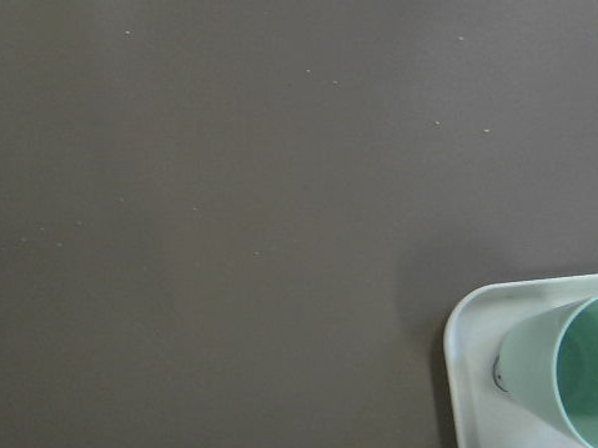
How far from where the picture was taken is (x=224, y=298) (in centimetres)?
32.9

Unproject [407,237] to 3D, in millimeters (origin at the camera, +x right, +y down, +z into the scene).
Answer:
(65, 8, 343)

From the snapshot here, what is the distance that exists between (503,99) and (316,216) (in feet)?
0.462

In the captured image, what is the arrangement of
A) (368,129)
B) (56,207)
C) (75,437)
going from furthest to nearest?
(368,129) → (56,207) → (75,437)

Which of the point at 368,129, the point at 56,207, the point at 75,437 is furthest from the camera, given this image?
the point at 368,129

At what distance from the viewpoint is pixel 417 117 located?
14.05 inches

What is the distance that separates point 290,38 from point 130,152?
0.119 meters

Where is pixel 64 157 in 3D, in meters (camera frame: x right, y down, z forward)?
(-0.134, -0.038, 0.336)

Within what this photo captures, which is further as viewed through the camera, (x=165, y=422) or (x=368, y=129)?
(x=368, y=129)

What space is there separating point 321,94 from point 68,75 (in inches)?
5.85

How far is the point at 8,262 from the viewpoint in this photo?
1.062ft

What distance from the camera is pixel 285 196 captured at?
0.342 meters

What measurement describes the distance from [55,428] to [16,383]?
0.105ft

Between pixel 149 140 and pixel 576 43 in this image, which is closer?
pixel 149 140

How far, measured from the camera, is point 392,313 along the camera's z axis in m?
0.335

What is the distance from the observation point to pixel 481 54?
1.206ft

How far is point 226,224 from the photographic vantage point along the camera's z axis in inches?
13.25

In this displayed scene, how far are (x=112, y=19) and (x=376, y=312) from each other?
0.766 feet

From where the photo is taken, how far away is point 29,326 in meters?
0.319

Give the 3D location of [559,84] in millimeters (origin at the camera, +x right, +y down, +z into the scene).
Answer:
(166, -89, 368)

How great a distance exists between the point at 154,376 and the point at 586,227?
0.271 metres

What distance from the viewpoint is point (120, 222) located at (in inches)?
13.08

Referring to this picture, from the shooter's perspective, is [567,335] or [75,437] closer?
[75,437]
